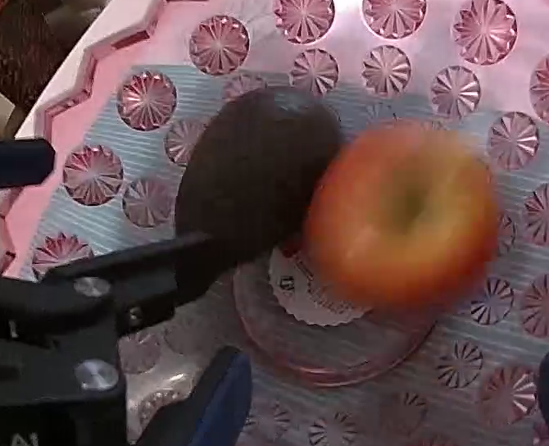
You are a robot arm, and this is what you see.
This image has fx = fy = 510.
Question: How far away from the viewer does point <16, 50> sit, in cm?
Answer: I'd estimate 108.7 cm.

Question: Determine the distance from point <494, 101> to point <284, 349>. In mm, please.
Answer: About 132 mm apart.

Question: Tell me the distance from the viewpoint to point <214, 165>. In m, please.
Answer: 0.183 m, roughly.

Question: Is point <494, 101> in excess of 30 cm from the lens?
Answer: No

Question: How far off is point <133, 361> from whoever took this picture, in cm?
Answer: Roughly 19.7 cm.

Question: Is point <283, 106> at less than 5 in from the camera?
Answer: No

